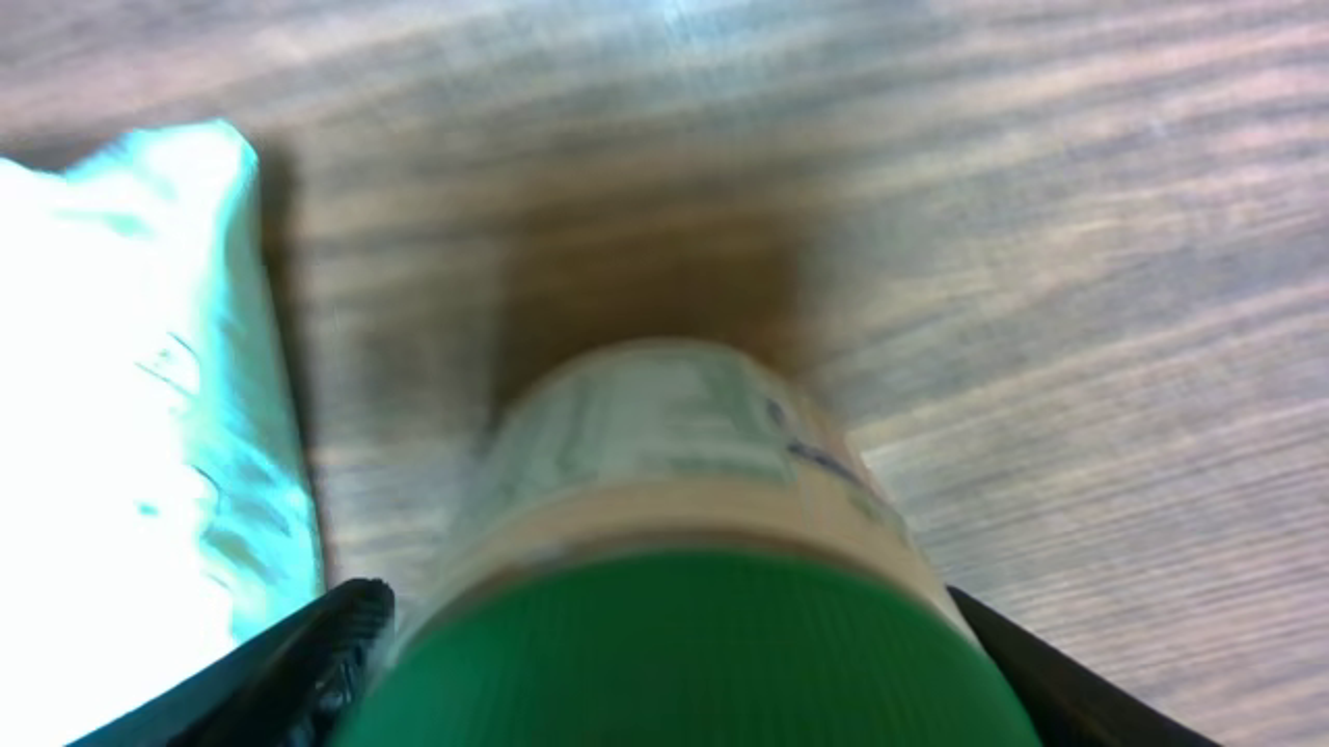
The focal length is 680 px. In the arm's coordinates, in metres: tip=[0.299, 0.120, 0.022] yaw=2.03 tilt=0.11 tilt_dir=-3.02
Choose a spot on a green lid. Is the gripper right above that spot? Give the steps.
Green lid: at (671, 650)
Where the gripper would land: (652, 511)
Offset right in the image ≈ 0.001 m
Offset up in the image ≈ 0.026 m, ignoring height (the point only appears below the landing spot because of the viewpoint)
Image right, in the arm's axes = (cos(yaw), sin(yaw)) = (cos(2.03), sin(2.03)) = (-0.443, 0.896)
Image up, in the arm's axes = (-sin(yaw), cos(yaw)) = (-0.896, -0.443)
Move = offset right · image right + offset up · image up = 0.001 · (-0.443, 0.896) + 0.026 · (-0.896, -0.443) = (-0.024, -0.011) m
Target = tip + move = (0.299, 0.120) + (-0.024, -0.011) = (0.275, 0.109) m
Distance to move = √((-0.024)² + (-0.011)²) = 0.026 m
Lined up (within 0.02 m)? 0.026 ≥ 0.02, so no
